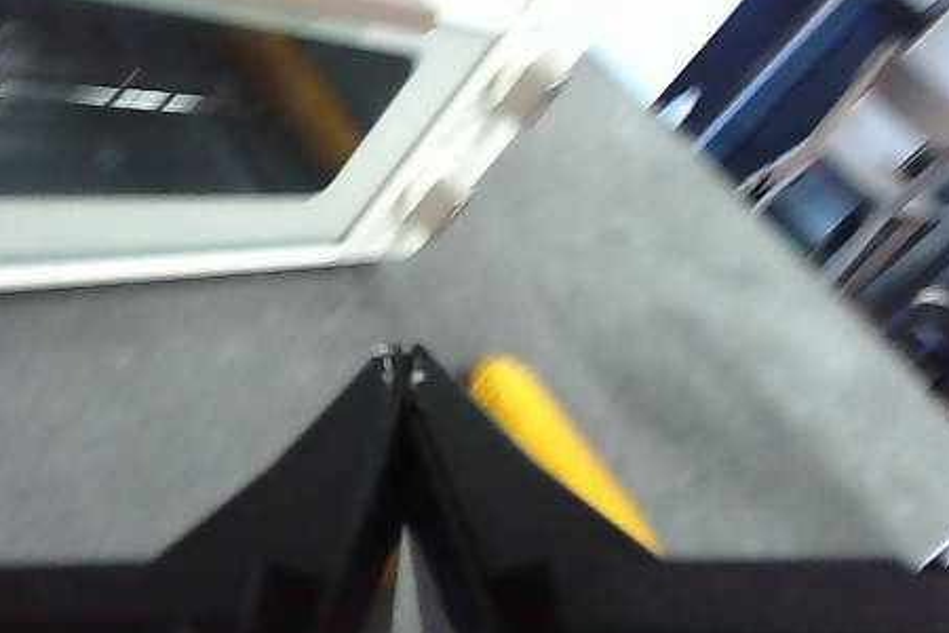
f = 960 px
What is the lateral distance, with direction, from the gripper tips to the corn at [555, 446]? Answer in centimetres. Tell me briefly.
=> 7.1 centimeters right.
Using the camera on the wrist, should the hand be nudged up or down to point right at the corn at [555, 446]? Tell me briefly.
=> Down from the camera's view.
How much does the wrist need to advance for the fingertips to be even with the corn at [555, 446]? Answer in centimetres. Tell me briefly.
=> Something like 27.1 centimeters.
